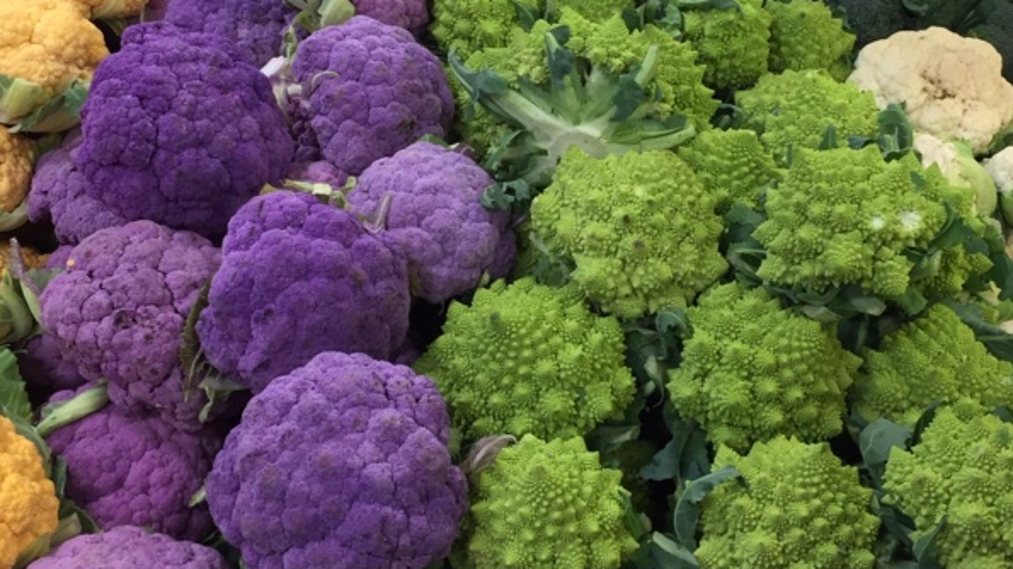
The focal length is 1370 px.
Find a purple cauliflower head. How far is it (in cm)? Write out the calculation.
Pixel: (339, 481)
Edges: (246, 563), (441, 394)
Span in pixels = √((441 − 246)² + (563 − 394)²) = 258 px
Real span ≈ 16.8 cm
Depth = focal length × real span / span in pixels = 1370 × 16.8 / 258 = 89.2 cm
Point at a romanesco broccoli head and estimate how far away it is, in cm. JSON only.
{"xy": [1005, 513], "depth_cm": 84.0}
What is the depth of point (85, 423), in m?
1.02
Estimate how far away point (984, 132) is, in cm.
126.2
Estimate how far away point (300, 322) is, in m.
0.96
